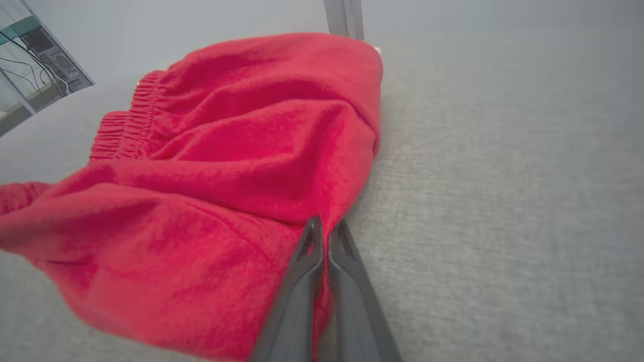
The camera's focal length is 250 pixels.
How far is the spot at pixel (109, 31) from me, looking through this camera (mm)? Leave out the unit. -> 703
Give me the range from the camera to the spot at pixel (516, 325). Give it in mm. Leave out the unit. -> 73
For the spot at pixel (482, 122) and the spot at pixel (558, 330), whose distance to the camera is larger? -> spot at pixel (482, 122)
